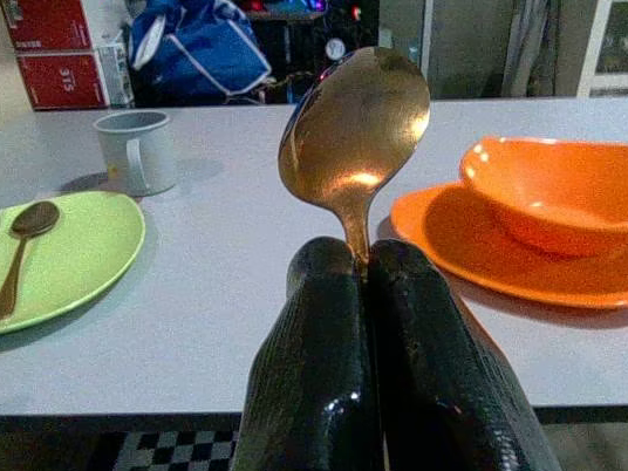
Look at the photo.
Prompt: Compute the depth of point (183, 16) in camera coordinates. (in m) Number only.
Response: 0.928

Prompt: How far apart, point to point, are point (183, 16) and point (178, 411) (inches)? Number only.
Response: 34.0

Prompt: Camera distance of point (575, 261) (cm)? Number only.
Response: 36.7

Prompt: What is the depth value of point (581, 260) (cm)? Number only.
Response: 36.6

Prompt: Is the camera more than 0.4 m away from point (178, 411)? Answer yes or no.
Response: No.

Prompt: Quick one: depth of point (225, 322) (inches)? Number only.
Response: 13.1

